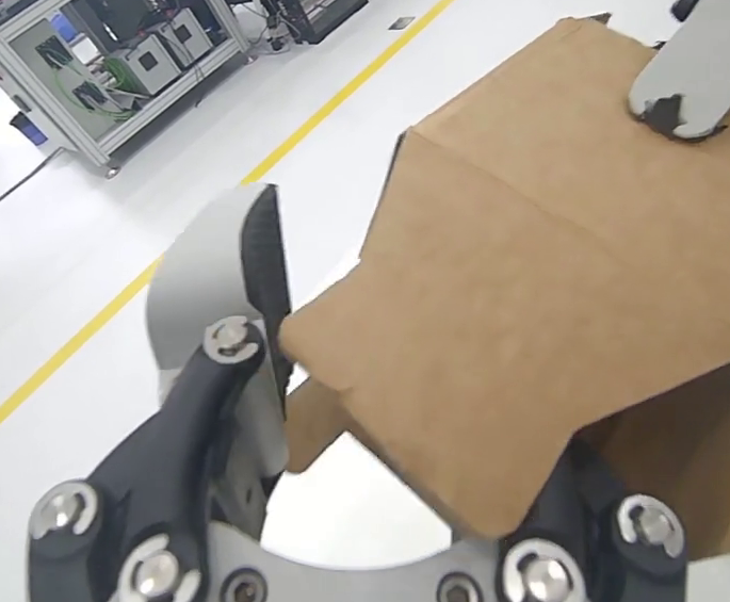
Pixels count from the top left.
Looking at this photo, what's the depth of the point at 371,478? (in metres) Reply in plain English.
The range from the camera to the point at 371,478 is 0.42 metres.
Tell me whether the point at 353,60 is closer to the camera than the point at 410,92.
No.
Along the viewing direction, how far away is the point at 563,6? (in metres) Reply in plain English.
Looking through the camera, the point at 563,6 is about 1.99 metres away.
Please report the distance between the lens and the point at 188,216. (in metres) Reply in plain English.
The range from the camera to the point at 188,216 is 2.16 metres.
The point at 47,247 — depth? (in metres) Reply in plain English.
The camera sees the point at 47,247 at a depth of 2.55 metres.
